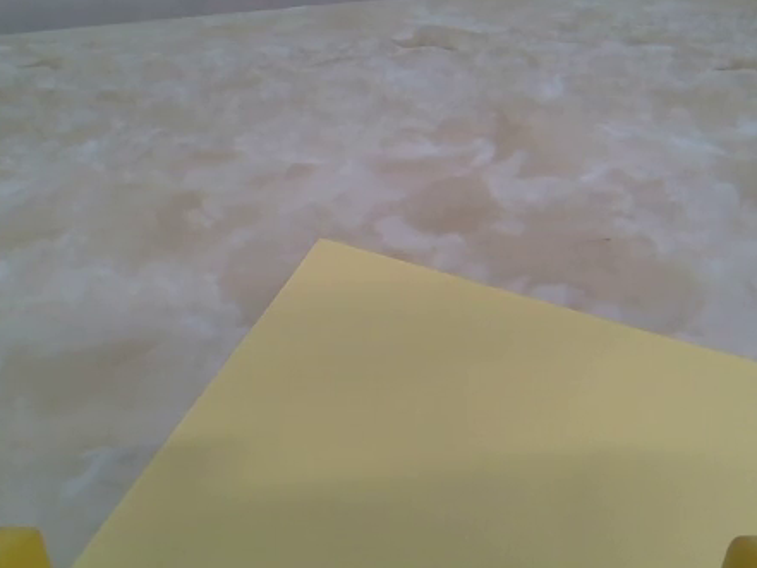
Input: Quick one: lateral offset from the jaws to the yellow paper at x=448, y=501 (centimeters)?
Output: 1.7 centimeters right
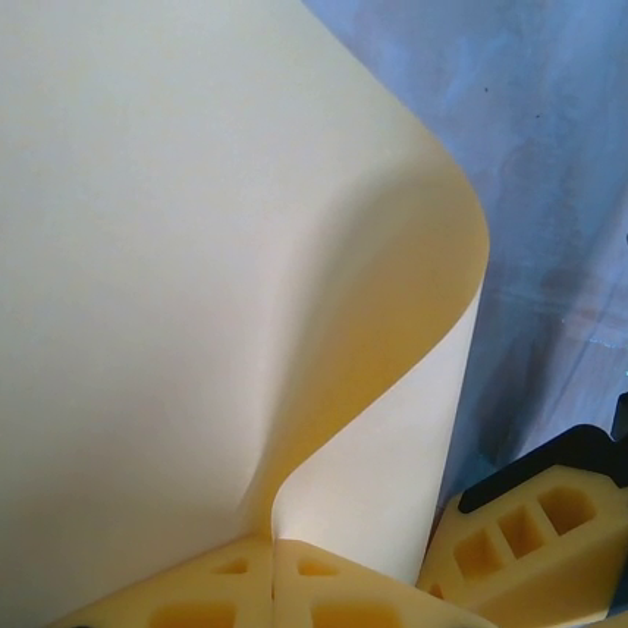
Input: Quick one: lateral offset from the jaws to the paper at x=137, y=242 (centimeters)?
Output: 1.5 centimeters left
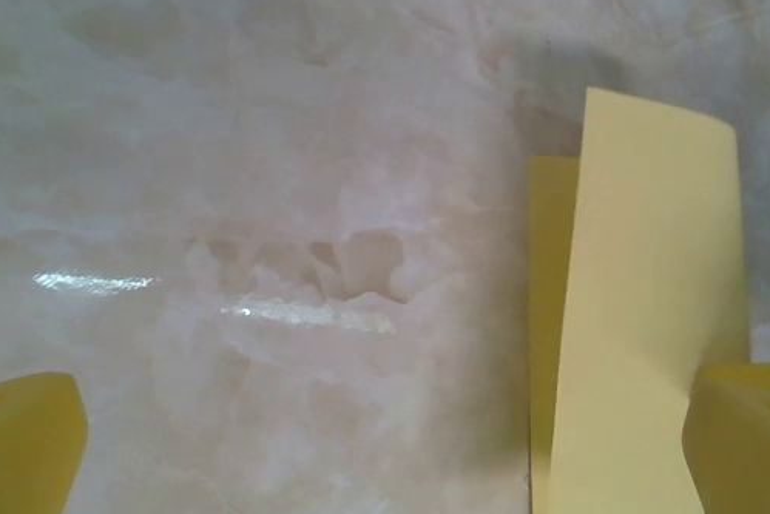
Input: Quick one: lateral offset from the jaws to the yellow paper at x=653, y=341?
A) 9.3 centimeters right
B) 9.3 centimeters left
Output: A
